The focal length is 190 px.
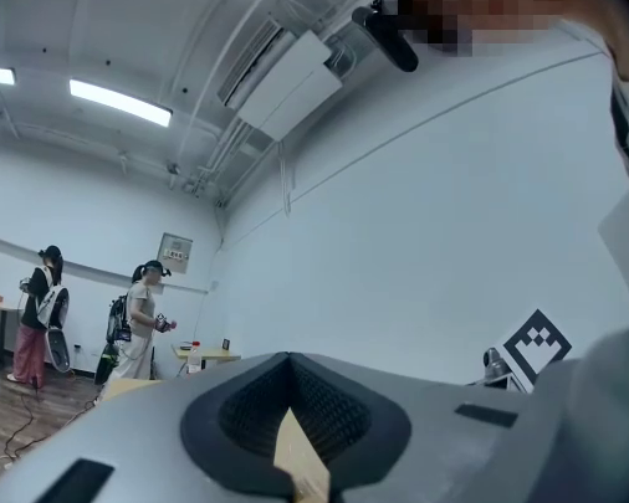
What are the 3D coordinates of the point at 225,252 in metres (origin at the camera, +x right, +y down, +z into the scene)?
(-1.356, 0.011, 2.660)

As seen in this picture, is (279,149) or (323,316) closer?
(323,316)

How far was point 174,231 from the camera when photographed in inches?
95.25

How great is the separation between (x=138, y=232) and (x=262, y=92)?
2.467 m

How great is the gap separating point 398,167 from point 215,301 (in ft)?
8.982

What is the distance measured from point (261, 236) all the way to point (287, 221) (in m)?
0.443

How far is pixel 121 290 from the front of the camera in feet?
5.726

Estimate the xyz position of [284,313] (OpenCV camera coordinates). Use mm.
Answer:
(-228, 481, 1377)

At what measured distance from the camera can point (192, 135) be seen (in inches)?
78.04

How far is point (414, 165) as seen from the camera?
3.168ft

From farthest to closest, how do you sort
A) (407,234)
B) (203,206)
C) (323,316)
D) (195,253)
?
(203,206) → (195,253) → (323,316) → (407,234)

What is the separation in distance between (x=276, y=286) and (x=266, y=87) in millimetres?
1741

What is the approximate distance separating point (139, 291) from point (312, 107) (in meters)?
2.320

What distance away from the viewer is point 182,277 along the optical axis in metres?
2.389

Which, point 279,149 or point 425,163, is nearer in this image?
point 425,163

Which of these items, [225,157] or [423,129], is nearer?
[423,129]

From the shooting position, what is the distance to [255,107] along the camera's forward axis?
144.9cm

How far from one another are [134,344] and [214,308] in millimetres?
1371

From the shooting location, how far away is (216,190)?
9.336ft

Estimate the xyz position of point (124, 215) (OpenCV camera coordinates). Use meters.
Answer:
(-2.679, -0.565, 1.871)

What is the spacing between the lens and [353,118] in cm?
146.2

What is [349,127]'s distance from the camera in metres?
1.469

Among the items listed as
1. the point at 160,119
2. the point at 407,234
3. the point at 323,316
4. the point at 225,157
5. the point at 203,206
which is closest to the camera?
the point at 407,234
